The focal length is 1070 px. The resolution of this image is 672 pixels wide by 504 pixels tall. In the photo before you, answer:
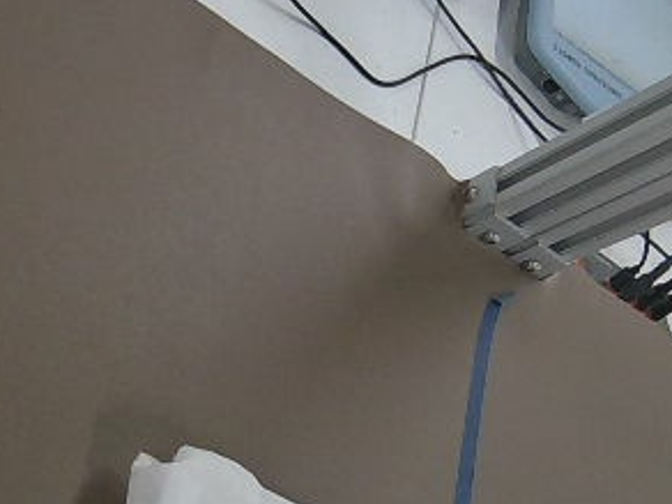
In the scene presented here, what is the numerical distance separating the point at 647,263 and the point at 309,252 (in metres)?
0.449

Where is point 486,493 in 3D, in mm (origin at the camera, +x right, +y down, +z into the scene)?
(75, 120, 534)

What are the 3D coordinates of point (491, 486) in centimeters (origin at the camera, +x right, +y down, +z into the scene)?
(7.8, 11.8, 53.7)

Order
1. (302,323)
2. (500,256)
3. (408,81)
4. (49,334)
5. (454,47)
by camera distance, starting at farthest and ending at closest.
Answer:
(454,47) → (408,81) → (500,256) → (302,323) → (49,334)

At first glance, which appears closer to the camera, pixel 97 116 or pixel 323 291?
pixel 97 116

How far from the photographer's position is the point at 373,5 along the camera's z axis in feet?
2.586

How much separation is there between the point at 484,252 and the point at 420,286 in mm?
57

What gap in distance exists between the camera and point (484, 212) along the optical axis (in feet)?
1.891

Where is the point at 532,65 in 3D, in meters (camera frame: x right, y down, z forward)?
(0.153, -0.145, 0.869)

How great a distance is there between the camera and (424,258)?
22.25 inches

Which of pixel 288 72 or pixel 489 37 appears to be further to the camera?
pixel 489 37

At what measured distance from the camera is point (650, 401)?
0.652m

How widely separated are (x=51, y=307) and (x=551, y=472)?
0.291m

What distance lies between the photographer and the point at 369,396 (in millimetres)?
505

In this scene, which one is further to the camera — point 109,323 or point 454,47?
point 454,47

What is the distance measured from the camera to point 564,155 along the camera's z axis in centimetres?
54.7

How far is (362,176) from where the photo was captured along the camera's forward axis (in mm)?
557

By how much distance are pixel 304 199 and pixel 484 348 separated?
129mm

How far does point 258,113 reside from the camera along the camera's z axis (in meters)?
0.525

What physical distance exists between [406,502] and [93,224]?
0.194 meters

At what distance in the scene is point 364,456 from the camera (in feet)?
1.609

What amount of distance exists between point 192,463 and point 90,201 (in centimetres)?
11.7

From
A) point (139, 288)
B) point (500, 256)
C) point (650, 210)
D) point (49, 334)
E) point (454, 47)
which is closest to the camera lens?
point (49, 334)
